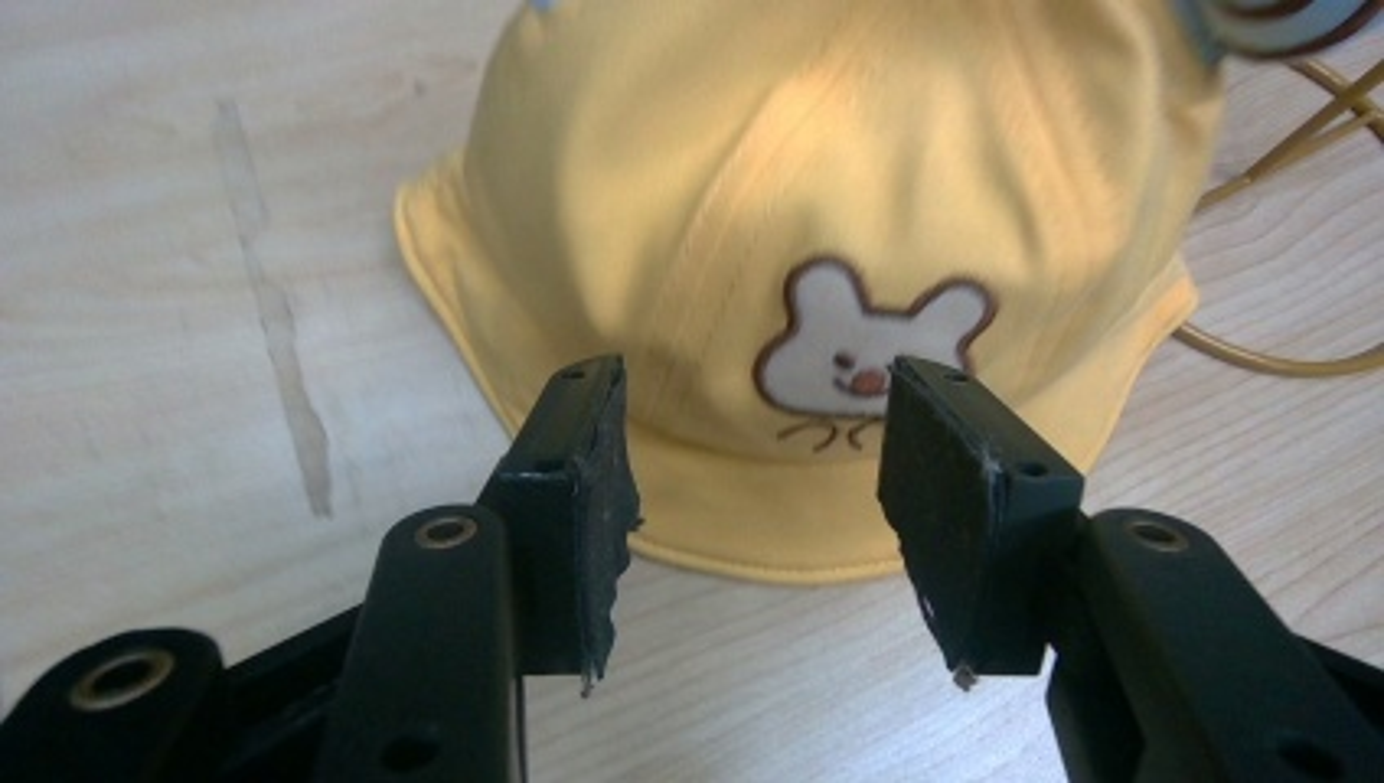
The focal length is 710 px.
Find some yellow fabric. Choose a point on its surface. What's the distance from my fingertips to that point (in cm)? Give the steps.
Where the fingertips would meet: pixel (752, 439), depth ≈ 11.4 cm
Yellow fabric: pixel (771, 174), depth ≈ 13.1 cm
Forward = object depth − fingertip depth = 13.1 − 11.4 = 1.7 cm
Right of the fingertips ≈ 0.5 cm
Down from the fingertips ≈ -4.8 cm
Straight-line distance = √(forward² + right² + down²) = √(1.7² + 0.5² + (-4.8)²) = 5.1 cm
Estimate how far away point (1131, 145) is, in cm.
12.4
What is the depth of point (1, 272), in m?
0.208
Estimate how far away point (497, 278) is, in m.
0.189
